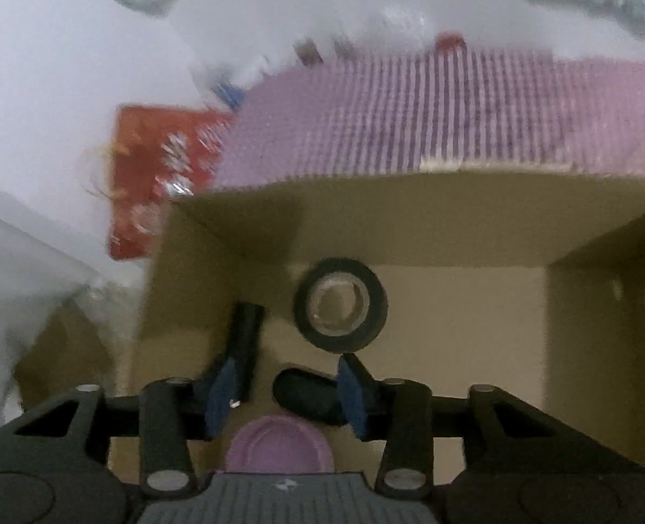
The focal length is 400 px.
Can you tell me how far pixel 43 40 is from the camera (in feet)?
1.779

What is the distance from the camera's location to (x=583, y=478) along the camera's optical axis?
0.052m

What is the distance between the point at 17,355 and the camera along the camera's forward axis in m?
0.852

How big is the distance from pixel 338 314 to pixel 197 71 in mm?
938

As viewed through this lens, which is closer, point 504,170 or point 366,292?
point 504,170

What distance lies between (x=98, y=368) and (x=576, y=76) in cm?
110.0

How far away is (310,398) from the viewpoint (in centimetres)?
25.3

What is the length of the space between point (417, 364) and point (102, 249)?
0.801m

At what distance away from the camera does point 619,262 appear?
22.7 cm

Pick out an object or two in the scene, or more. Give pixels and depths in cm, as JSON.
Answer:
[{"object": "box", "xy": [627, 358], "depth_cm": 21.2}, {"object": "tape roll", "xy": [340, 312], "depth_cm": 28.7}]

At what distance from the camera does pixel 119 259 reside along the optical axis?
25.49 inches

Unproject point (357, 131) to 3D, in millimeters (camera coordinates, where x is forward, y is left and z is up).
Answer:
(347, -32, 115)

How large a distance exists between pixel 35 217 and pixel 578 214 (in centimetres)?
83.8

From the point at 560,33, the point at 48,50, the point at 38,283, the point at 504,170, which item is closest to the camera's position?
the point at 504,170

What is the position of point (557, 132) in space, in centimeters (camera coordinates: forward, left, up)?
(28.1, -19.4, 10.5)

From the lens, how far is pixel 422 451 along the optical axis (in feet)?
0.217

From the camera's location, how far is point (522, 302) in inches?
9.95
